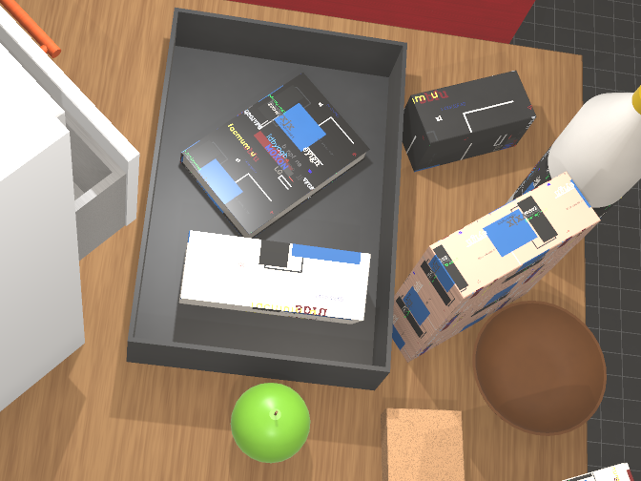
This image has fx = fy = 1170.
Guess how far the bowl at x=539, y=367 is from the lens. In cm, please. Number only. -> 127
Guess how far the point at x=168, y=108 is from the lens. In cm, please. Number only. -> 131
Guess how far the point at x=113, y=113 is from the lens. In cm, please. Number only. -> 130
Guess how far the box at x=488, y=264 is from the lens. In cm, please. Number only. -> 107
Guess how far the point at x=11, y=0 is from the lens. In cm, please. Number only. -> 105
